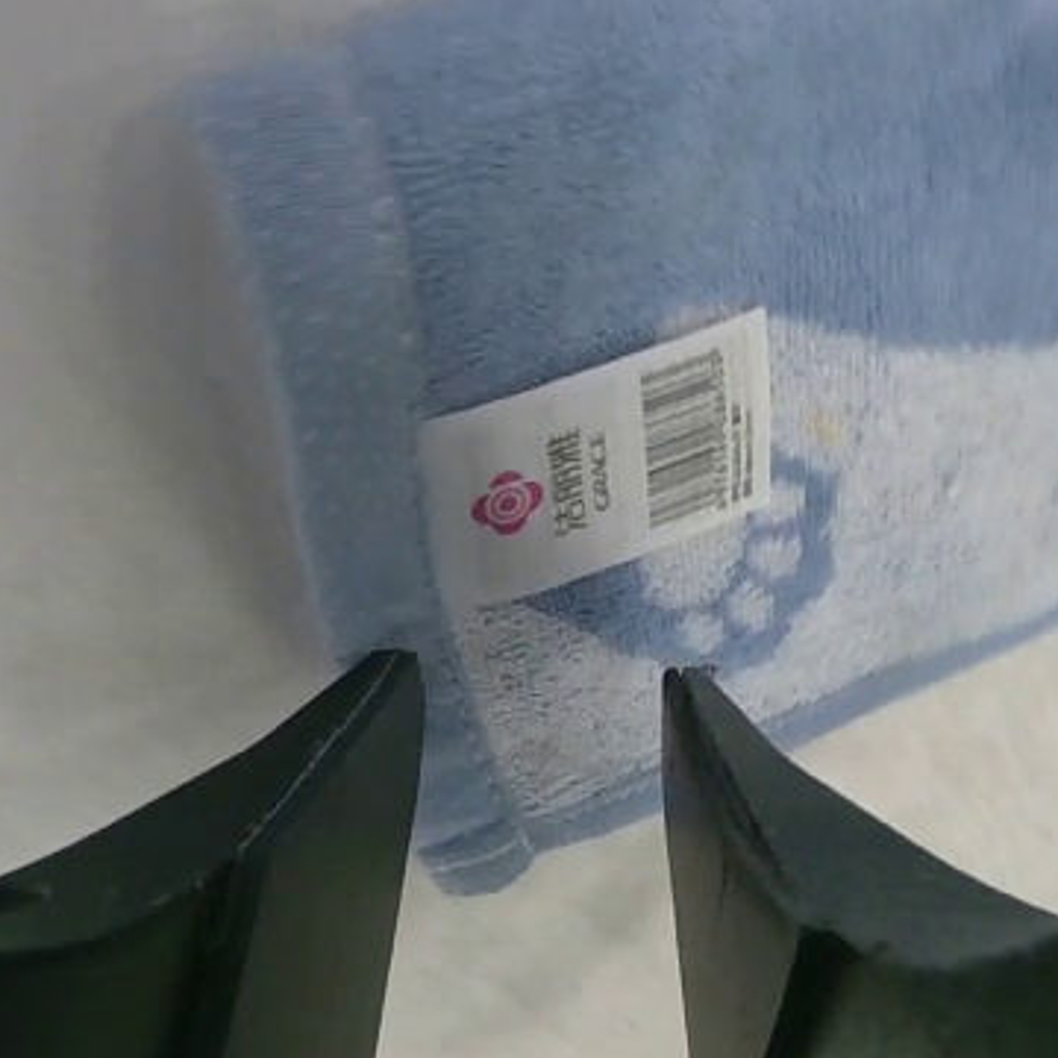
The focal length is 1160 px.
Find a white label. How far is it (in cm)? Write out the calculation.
Pixel: (565, 480)
Opposite edges: (430, 524), (767, 410)
Size in the image = sqrt((767 - 430)**2 + (524 - 410)**2) = 356 px
Real size ~ 4.8 cm
Distance = focal length * real size / size in the image = 1160 * 4.8 / 356 = 15.6 cm
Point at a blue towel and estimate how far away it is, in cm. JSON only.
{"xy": [1003, 121], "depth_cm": 15.0}
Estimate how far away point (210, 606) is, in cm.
14.7
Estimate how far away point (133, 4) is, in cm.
11.5
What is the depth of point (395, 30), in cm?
11.6
